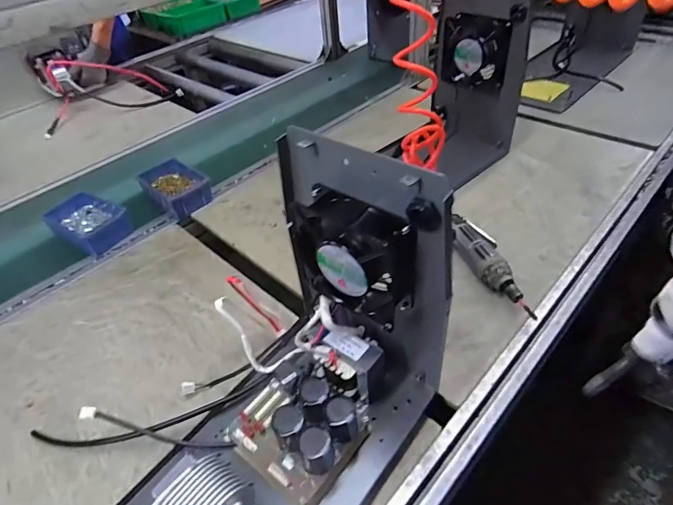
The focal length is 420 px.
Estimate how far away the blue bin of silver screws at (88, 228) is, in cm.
79.2
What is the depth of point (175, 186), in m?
0.824
